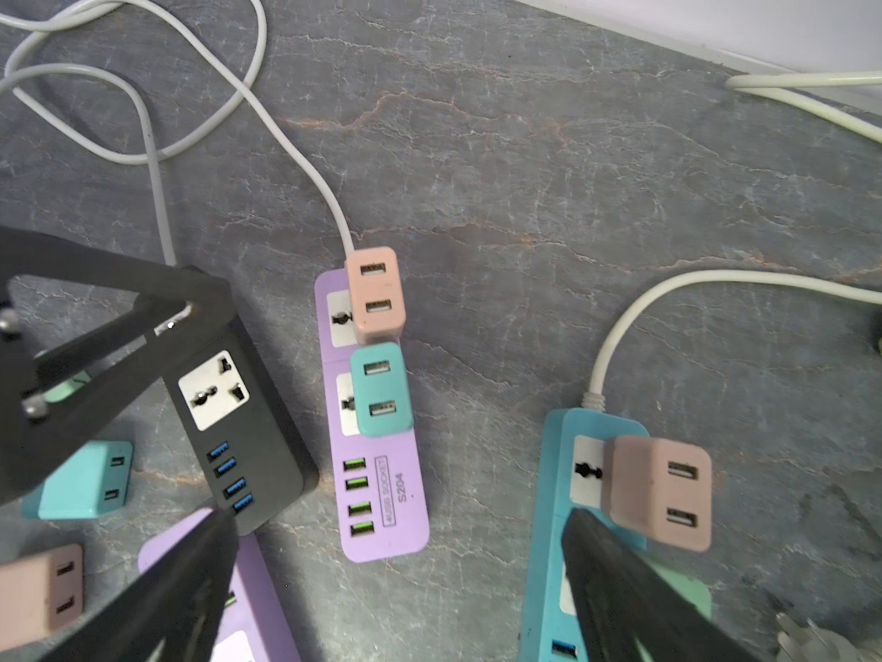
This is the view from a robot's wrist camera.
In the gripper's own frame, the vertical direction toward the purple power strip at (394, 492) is down.
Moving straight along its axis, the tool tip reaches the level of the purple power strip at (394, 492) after 8.2 centimeters.
